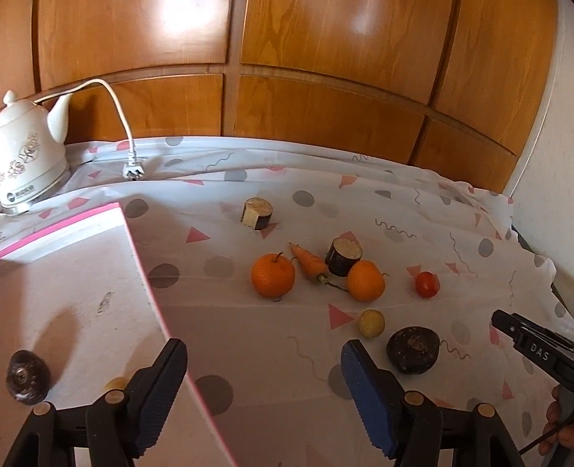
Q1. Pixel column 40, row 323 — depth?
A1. 0.156 meters or so.

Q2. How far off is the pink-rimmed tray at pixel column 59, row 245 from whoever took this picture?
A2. I'd say 0.226 meters.

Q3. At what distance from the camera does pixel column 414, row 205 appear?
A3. The camera is 0.418 meters from pixel column 414, row 205.

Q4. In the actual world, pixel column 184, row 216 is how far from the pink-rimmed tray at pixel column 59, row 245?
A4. I'd say 0.158 meters.

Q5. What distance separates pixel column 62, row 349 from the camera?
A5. 0.146 meters, roughly.

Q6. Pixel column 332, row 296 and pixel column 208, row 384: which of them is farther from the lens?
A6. That's pixel column 332, row 296.

